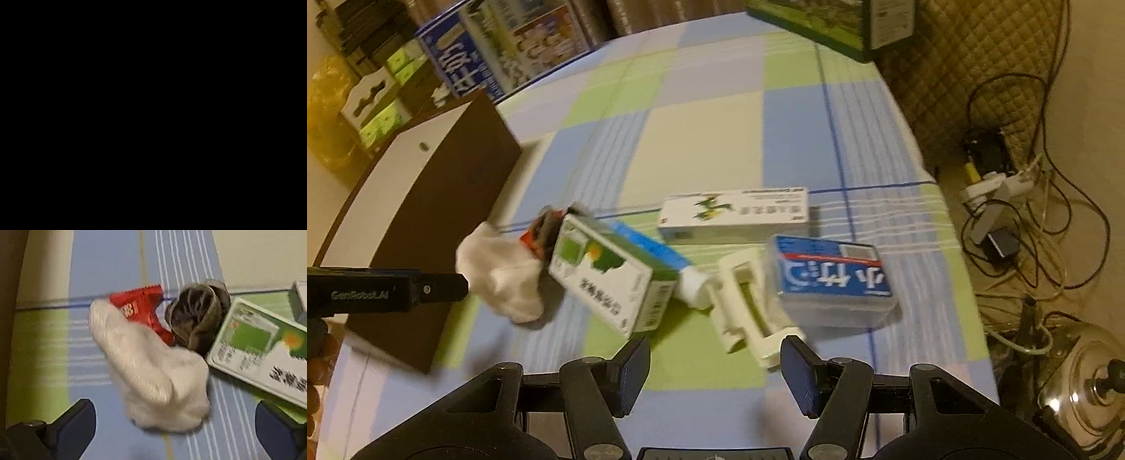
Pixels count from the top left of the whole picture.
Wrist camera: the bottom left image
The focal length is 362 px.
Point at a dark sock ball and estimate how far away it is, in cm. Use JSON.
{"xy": [196, 314], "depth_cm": 26.7}
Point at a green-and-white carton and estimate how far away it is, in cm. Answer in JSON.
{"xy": [283, 365], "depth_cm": 25.7}
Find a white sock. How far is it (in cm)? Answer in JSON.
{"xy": [157, 380], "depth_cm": 20.0}
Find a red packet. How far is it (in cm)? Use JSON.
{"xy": [140, 307], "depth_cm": 29.1}
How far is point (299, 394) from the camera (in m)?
0.25
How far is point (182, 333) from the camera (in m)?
0.27
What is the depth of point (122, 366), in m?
0.20
